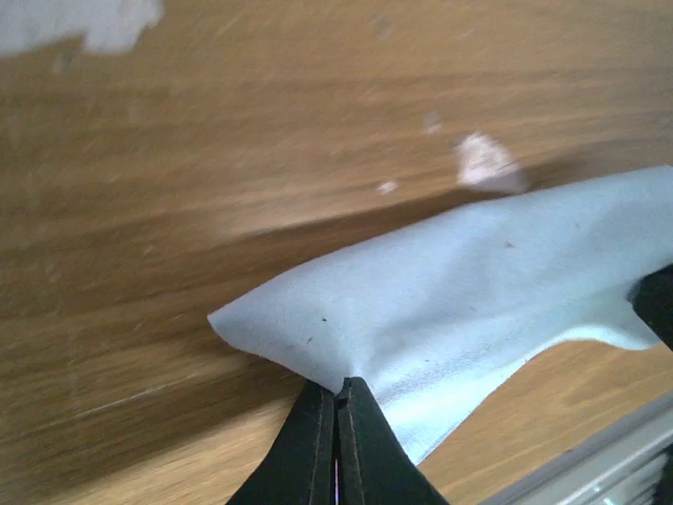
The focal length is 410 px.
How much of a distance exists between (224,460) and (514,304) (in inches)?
3.31

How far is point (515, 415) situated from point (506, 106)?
11.2 centimetres

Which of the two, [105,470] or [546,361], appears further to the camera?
[546,361]

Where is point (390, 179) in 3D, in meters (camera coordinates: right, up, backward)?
(0.013, 0.018, -0.095)

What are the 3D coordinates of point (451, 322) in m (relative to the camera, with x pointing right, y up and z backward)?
(0.030, -0.017, -0.106)

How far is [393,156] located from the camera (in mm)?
94

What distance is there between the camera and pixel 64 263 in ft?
0.233

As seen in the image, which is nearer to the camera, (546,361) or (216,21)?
(216,21)

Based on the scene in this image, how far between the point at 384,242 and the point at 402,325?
21 mm

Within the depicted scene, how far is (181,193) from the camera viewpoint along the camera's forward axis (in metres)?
0.076

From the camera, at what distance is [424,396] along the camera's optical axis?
11.0 centimetres

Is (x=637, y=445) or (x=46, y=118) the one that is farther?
(x=637, y=445)

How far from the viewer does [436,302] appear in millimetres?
103

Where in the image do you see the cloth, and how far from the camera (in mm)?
(463,284), 105 mm

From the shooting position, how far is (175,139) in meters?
0.073

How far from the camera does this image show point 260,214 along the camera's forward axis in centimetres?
8.4

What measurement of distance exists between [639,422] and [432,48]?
0.238 metres

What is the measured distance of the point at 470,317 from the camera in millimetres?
107
